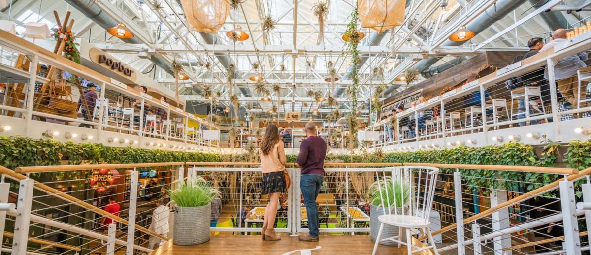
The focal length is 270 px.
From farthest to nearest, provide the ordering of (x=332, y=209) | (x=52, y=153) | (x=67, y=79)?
(x=332, y=209) → (x=67, y=79) → (x=52, y=153)

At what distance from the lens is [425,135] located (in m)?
7.68

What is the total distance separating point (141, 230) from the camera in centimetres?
301

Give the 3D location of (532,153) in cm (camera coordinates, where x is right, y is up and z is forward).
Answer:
(320, -36, 361)

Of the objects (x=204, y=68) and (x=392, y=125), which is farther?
(x=204, y=68)

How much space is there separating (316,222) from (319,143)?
924 mm

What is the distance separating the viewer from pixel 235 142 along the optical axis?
13.0 m

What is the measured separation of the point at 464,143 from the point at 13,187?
24.0ft

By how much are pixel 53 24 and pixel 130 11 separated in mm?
2555

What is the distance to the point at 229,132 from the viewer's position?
30.5ft

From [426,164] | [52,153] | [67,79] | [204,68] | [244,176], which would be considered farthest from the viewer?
[204,68]

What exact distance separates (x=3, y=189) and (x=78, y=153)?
3.07 meters

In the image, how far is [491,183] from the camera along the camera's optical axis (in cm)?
445

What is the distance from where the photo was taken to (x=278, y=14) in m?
12.6

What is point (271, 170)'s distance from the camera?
121 inches

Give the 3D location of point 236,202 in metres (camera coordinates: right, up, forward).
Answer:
(-2.06, -2.61, 9.29)

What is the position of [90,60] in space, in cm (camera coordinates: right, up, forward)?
(-633, 207, 825)

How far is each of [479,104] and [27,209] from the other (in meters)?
8.15

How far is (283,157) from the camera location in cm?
307

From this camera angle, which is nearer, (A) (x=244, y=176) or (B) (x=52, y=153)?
(B) (x=52, y=153)

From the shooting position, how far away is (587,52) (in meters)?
3.54

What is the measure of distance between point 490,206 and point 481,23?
5106 mm

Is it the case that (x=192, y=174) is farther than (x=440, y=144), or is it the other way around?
(x=440, y=144)
